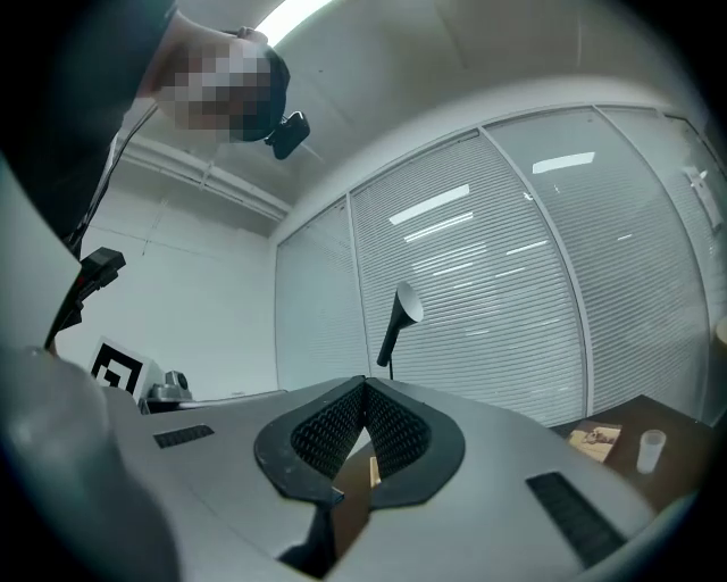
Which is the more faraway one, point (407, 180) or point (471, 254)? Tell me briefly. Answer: The farther one is point (407, 180).
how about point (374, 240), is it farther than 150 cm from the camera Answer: No
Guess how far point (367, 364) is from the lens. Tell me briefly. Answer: It's 93.4 cm away.
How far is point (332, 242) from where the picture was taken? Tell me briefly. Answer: It's 126.5 cm away.
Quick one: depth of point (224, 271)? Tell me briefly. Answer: Maybe 137.9 cm.
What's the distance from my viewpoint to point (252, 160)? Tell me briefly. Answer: 152.4 cm.
